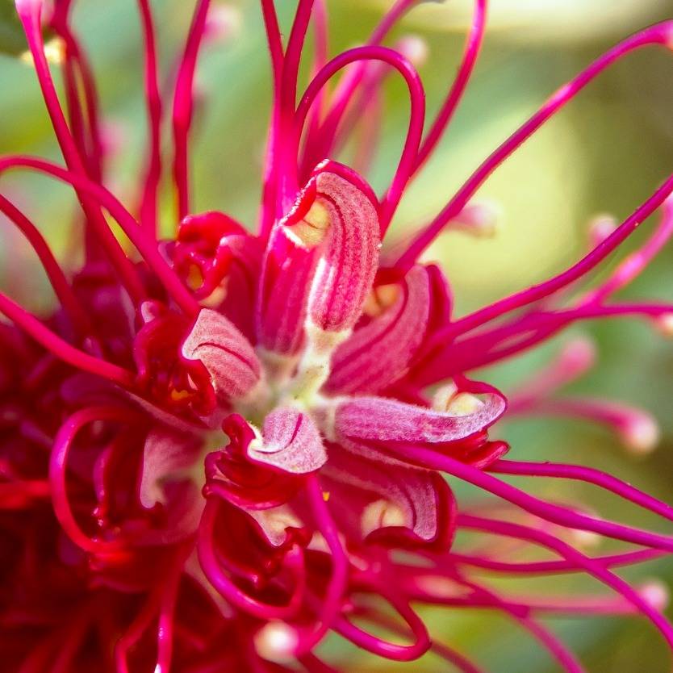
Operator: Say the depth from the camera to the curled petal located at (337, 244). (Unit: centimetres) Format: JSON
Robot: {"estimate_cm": 8.1}
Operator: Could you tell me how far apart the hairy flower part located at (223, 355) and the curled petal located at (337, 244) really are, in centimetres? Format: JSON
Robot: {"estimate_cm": 0.8}
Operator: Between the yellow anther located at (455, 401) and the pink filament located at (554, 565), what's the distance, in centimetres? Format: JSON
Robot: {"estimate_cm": 1.1}
